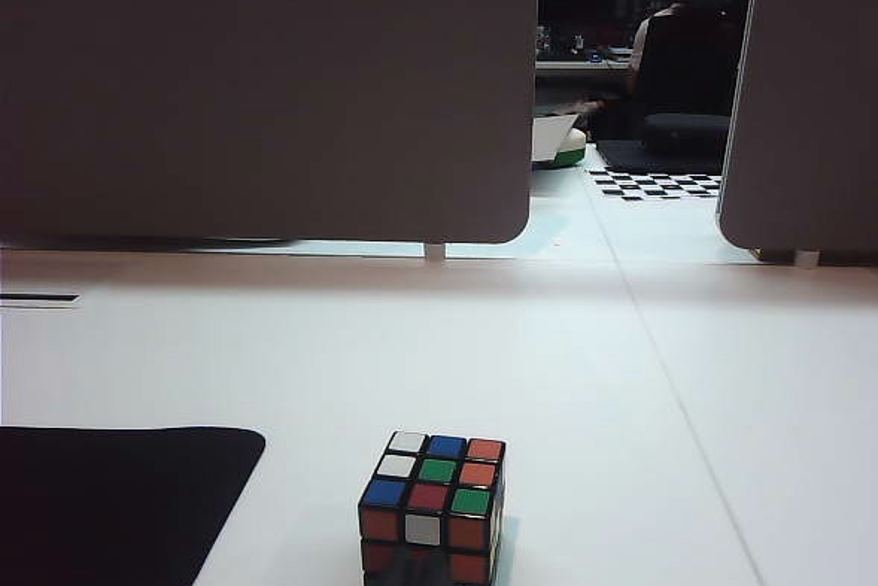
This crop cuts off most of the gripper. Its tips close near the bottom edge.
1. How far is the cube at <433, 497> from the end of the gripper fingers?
200mm
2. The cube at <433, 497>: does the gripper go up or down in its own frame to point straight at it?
down
